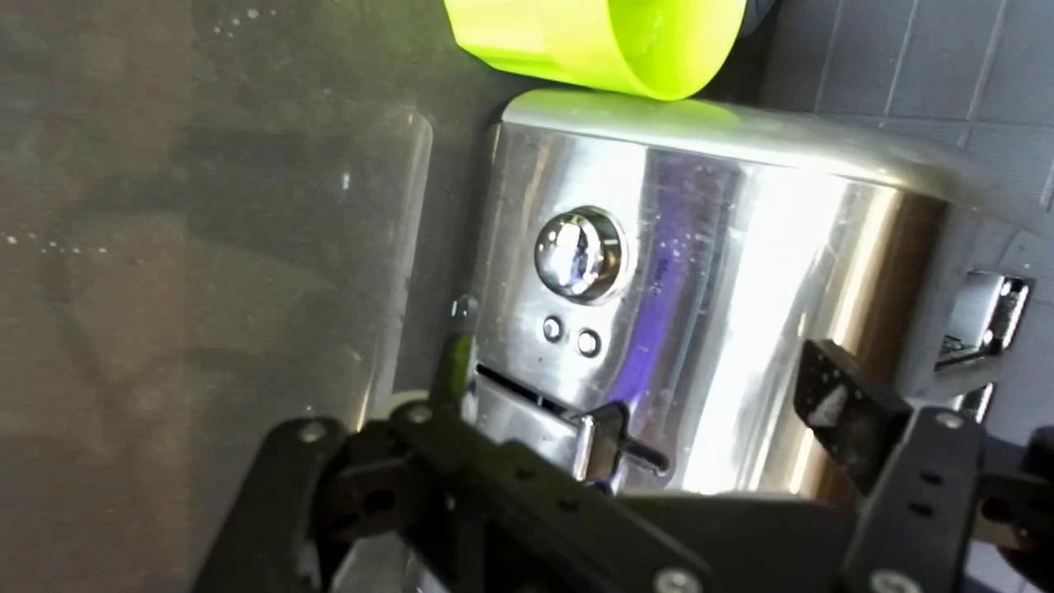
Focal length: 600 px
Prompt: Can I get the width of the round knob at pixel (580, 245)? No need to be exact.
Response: 4 cm

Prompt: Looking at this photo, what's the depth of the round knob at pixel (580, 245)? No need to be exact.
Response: 23 cm

